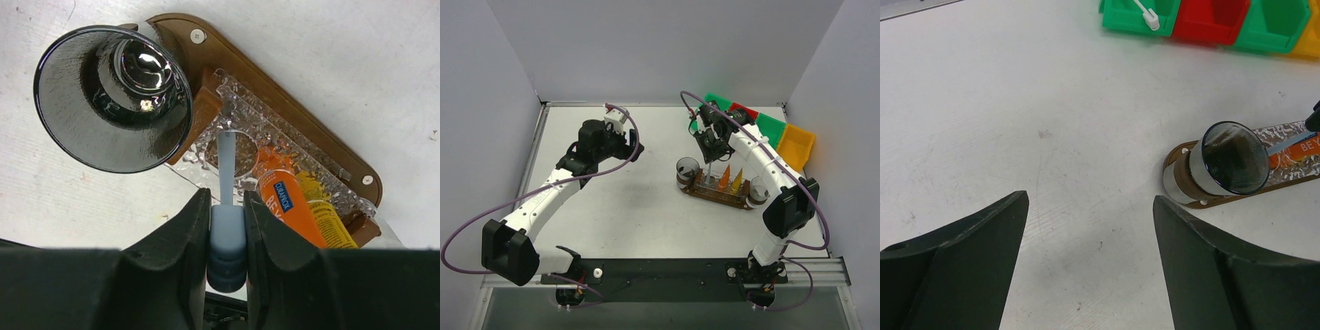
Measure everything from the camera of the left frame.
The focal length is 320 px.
Q: In this picture, how far from the camera is the surface at <209, 114>? Report lengths in m. No need to be exact. Number only.
A: 0.21
Q: What's the depth of the dark glassy cup at <113, 98> in this frame? Report lengths in m. No need to be exact. Number only.
A: 0.23
Q: Estimate how far from the lens the surface at <181, 310> is. Report lengths in m. No need to be exact. Number only.
A: 0.06
Q: Say how much deeper the dark wooden tray at <300, 117> sits than the orange toothpaste tube at <285, 203>. Report lengths in m. No need to be exact. Number only.
A: 0.08
Q: Is the surface at <119, 56> more in the foreground than the surface at <348, 74>? True or false?
A: true
